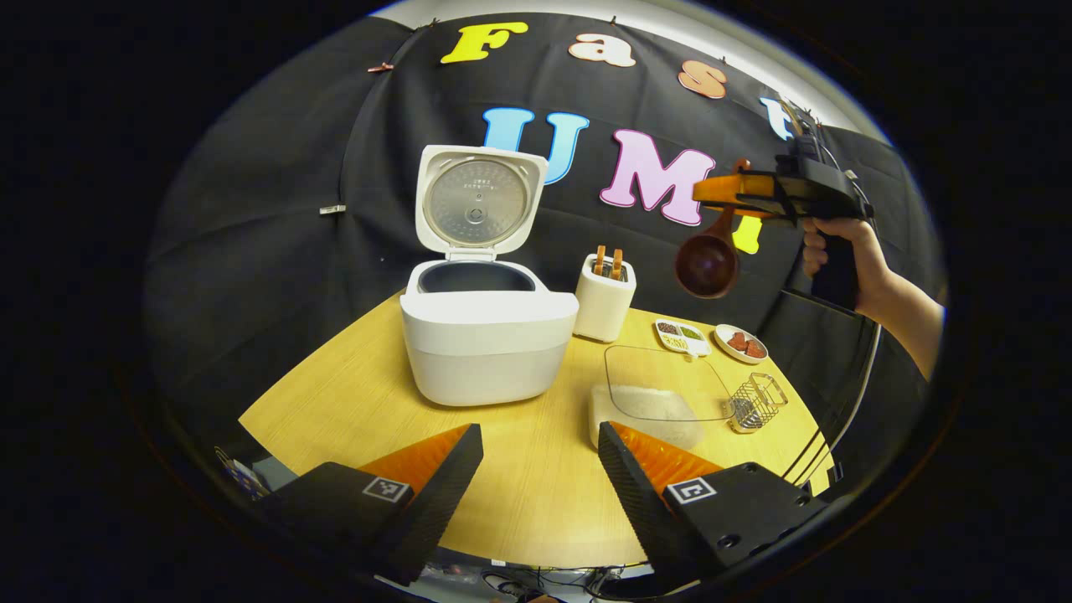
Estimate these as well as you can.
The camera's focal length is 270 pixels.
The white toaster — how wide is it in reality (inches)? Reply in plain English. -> roughly 5 in
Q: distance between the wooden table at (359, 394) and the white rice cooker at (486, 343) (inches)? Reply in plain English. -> It comes to 10 in.
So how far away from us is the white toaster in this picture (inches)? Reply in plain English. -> The white toaster sits about 21 in away.
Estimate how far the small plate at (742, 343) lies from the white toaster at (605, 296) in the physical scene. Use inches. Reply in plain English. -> approx 20 in
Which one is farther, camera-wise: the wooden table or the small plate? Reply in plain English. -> I'd go with the small plate.
